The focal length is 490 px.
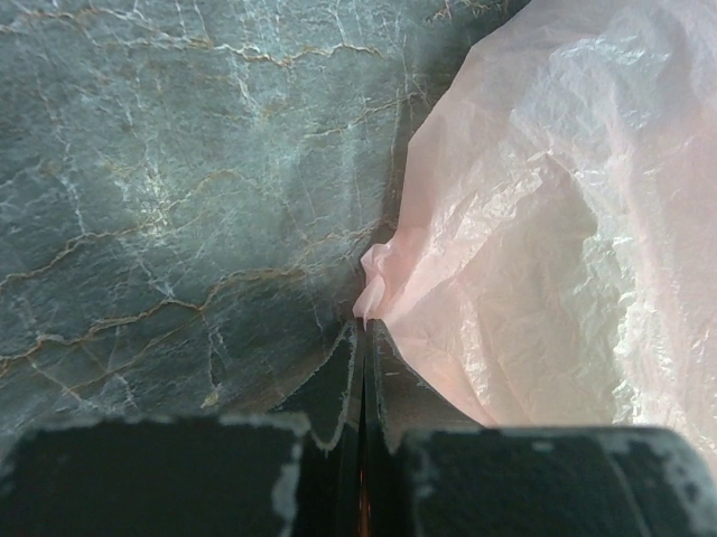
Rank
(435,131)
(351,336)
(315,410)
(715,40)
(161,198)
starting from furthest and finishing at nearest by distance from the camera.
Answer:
(715,40)
(435,131)
(351,336)
(161,198)
(315,410)

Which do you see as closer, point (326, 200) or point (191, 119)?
point (191, 119)

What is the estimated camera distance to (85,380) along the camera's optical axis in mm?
106

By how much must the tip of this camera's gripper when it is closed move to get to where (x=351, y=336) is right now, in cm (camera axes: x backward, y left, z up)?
(2.0, 0.4, 0.1)

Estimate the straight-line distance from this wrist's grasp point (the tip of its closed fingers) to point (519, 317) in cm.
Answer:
5.6

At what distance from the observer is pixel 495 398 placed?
166 millimetres

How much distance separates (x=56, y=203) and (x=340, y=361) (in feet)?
0.213

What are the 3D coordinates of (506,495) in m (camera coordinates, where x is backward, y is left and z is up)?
(-0.030, -0.009, -0.014)

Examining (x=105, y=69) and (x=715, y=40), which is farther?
(x=715, y=40)

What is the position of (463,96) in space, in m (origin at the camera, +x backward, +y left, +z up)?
(-0.157, -0.034, 0.056)

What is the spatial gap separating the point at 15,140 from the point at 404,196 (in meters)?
0.103

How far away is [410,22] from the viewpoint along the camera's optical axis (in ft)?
0.463

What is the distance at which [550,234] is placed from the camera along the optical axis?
6.56 inches

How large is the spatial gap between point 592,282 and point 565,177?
3.8cm

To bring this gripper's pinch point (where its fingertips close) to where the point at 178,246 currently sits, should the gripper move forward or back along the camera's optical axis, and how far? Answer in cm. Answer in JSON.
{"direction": "back", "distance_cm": 3.7}

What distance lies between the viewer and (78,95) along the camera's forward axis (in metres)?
0.093

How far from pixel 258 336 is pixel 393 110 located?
0.252ft

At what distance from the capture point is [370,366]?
105 millimetres

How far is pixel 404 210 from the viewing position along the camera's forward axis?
0.157 meters

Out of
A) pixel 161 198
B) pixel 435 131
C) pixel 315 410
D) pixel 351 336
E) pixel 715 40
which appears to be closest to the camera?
pixel 315 410

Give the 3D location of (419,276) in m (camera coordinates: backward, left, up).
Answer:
(-0.156, -0.020, -0.003)

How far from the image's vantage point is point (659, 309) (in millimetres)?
182

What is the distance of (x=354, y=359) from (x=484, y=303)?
0.072 metres

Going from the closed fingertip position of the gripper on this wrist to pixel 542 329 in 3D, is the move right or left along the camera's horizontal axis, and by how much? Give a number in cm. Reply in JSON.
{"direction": "right", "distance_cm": 6.2}

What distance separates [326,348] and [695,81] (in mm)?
187

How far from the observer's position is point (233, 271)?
12.3cm
